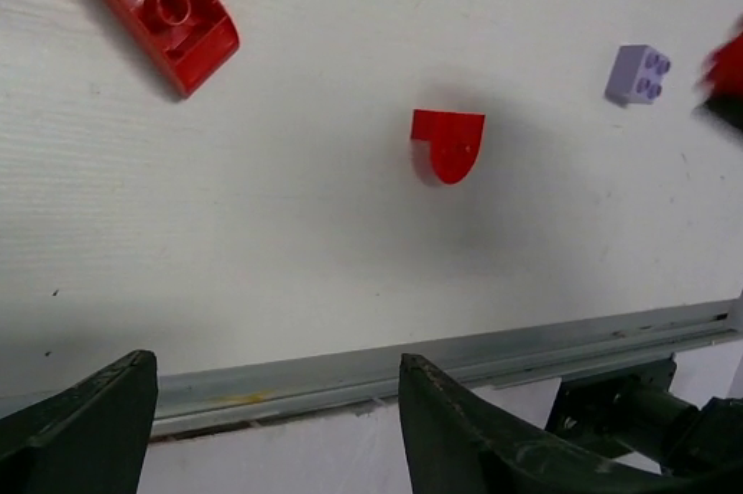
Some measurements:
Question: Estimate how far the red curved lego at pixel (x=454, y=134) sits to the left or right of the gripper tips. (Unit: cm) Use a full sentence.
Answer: Measured sideways from the fingers, the position of the red curved lego at pixel (x=454, y=134) is 9.2 cm to the right.

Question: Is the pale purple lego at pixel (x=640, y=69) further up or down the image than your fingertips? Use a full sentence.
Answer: The pale purple lego at pixel (x=640, y=69) is further up in the image.

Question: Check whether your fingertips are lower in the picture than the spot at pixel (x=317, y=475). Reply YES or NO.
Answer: NO.

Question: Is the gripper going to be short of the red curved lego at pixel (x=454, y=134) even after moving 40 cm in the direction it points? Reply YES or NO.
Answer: NO

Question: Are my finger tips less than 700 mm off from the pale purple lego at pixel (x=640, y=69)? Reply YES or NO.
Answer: YES

